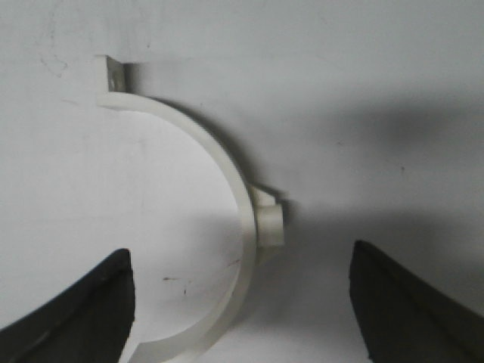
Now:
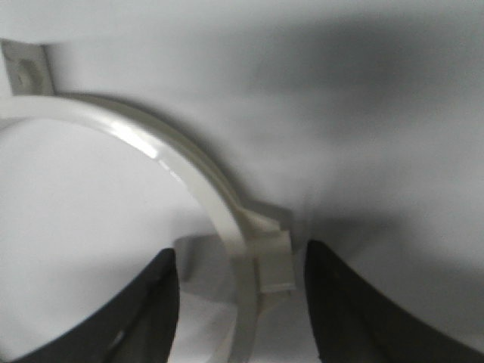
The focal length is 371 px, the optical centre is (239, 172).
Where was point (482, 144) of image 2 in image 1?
out of view
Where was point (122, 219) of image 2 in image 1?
out of view
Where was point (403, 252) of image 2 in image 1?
out of view
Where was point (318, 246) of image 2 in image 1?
on the gripper
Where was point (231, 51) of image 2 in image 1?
out of view
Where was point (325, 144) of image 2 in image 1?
out of view
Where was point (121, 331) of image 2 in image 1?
on the gripper
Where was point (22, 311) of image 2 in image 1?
out of view
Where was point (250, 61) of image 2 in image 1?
out of view
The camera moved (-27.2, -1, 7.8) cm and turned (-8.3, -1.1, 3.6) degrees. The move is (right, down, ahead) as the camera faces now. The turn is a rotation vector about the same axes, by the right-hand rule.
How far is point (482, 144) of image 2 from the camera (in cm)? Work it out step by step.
In image 1: out of view, so can't triangulate
Depth by eye ≈ 10.8 cm
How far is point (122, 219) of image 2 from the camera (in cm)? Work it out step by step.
In image 1: out of view, so can't triangulate
Depth by eye ≈ 12.0 cm
